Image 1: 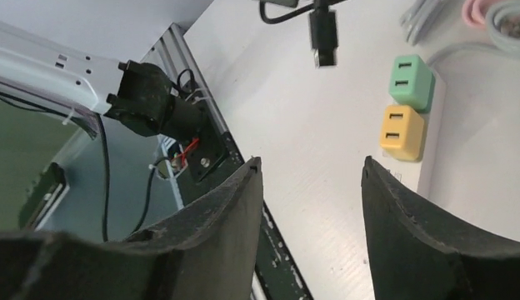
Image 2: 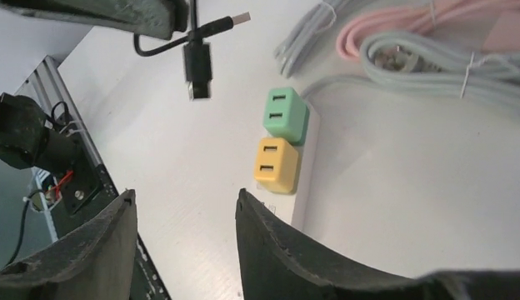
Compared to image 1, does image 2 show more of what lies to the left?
no

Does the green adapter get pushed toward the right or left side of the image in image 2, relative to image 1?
left

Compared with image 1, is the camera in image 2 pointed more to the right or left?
right

